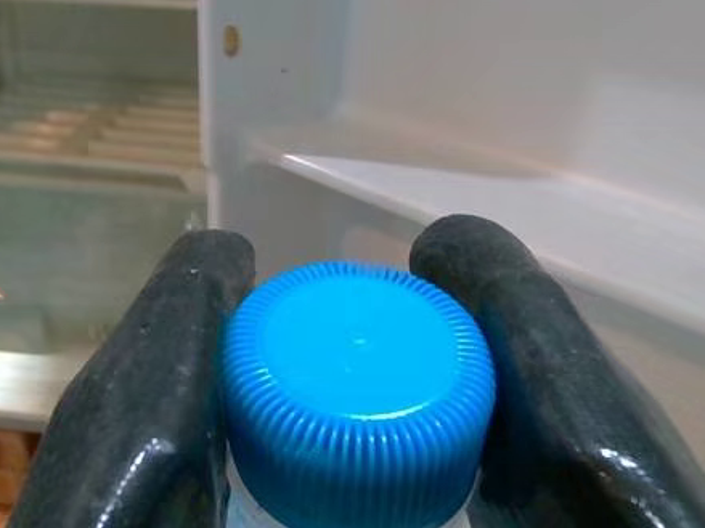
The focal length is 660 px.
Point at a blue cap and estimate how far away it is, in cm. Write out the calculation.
Position in the image: (360, 373)
Opposite edges: (224, 381), (484, 429)
Size in the image = sqrt((484 - 224)^2 + (429 - 381)^2) = 264 px
Actual size: about 2.6 cm
Depth = focal length * actual size / size in the image = 660 * 2.6 / 264 = 6.5 cm
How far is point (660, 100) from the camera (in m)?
0.26
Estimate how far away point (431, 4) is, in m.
0.31
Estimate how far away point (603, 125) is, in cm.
27.9
